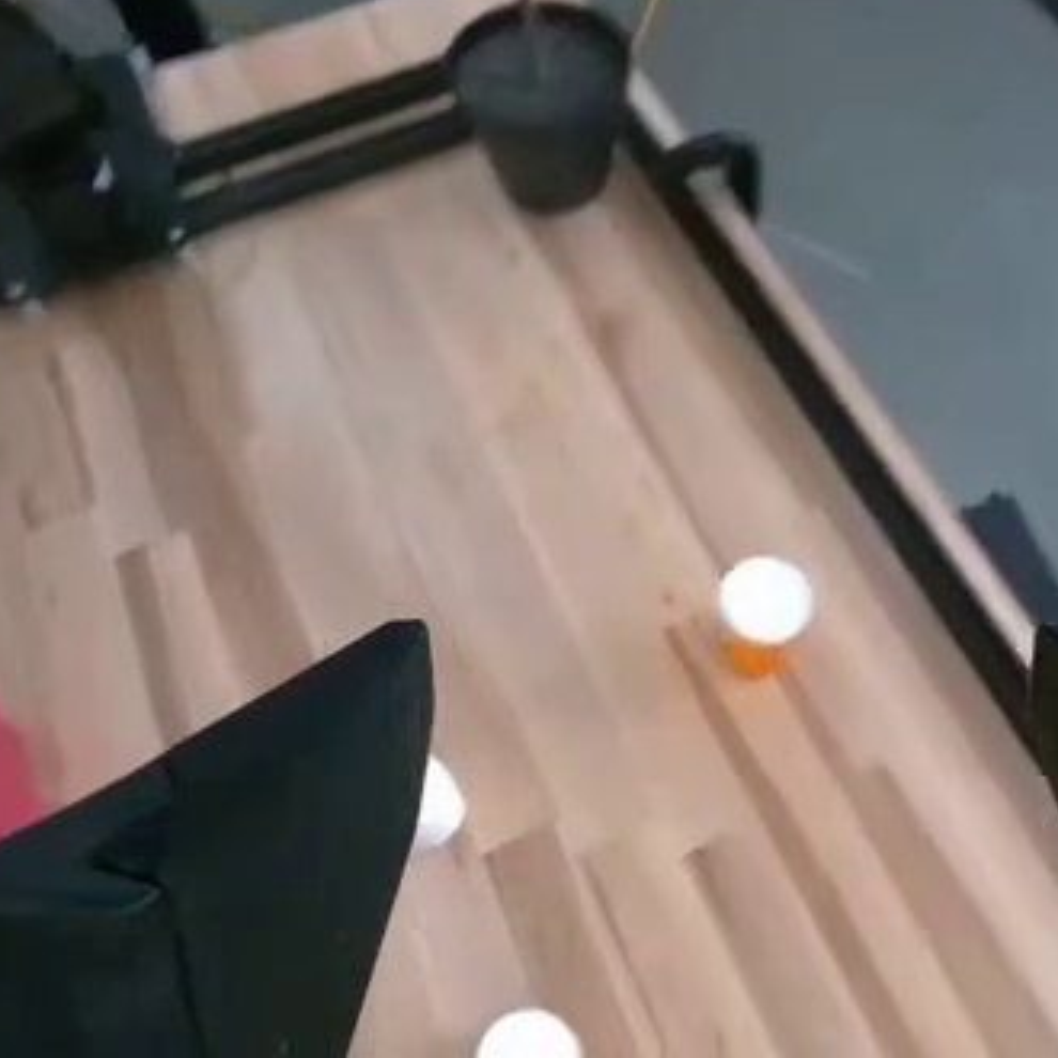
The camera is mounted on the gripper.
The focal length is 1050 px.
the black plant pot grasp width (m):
0.11
